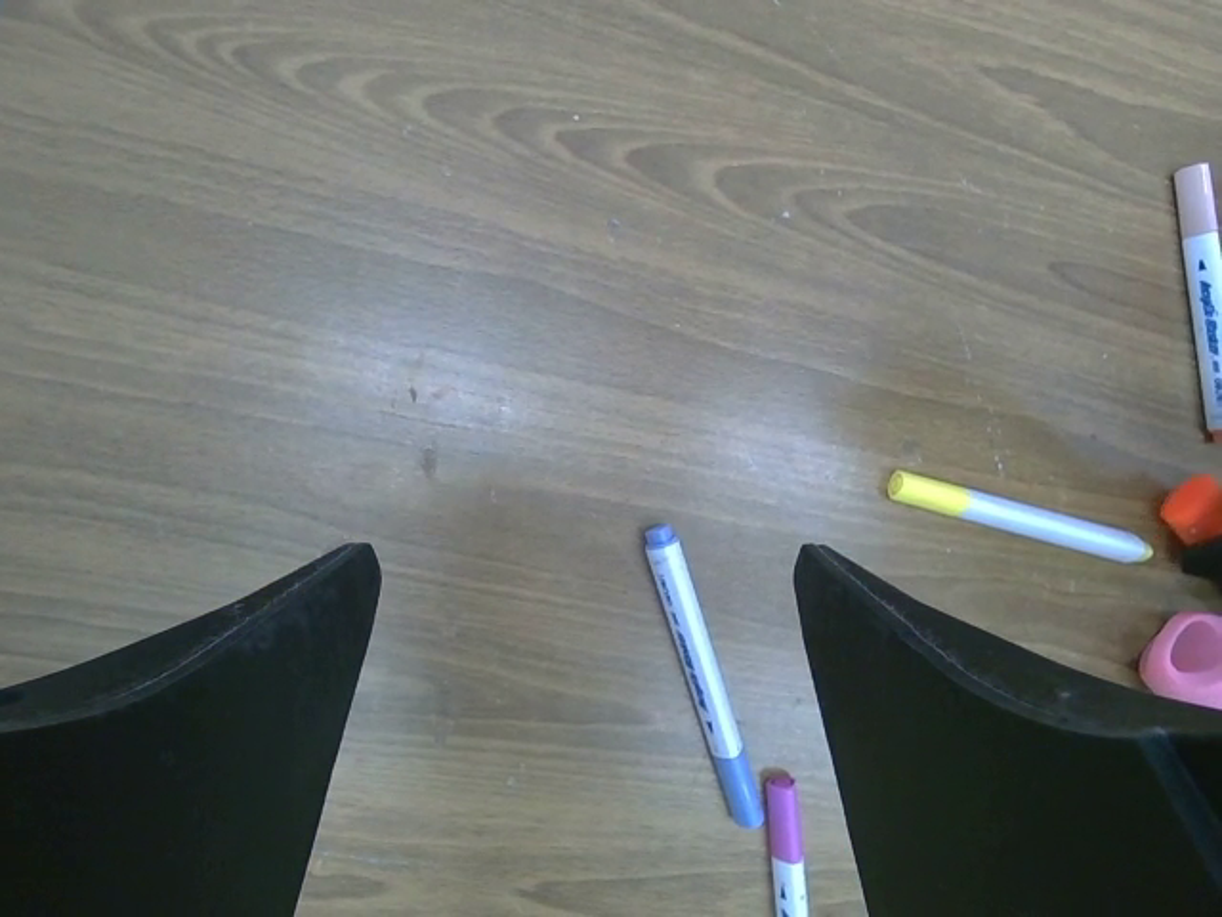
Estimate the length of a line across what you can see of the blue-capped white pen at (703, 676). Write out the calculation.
Actual size ≈ 12.5 cm
Opposite edges: (656, 528), (752, 828)
Apparent size = √((752 - 656)² + (828 - 528)²) = 315 px
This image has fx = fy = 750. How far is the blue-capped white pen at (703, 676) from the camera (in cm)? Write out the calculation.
Depth = focal length · actual size / apparent size = 750 · 12.5 / 315 = 29.8 cm
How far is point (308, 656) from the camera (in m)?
0.118
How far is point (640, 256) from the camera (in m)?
0.288
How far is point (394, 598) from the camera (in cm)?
27.4
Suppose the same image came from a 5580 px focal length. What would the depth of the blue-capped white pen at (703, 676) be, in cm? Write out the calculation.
Depth = focal length · actual size / apparent size = 5580 · 12.5 / 315 = 221.4 cm
